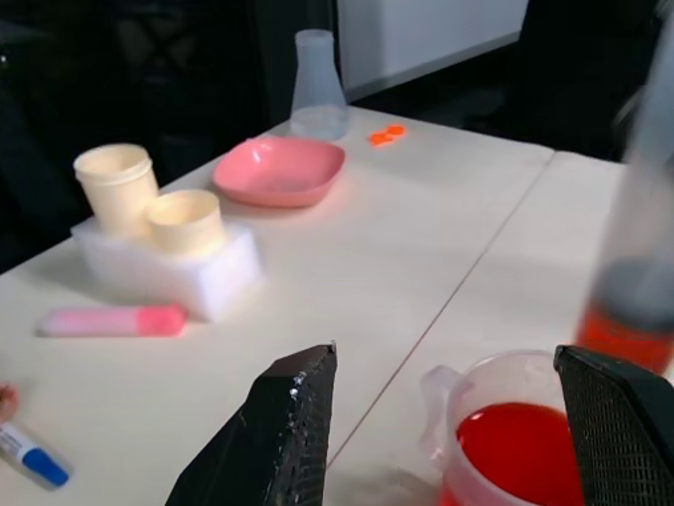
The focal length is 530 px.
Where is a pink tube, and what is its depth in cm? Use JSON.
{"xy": [112, 321], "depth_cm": 46.4}
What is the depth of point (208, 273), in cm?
45.0
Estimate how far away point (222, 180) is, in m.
0.628
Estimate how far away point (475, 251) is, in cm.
55.9
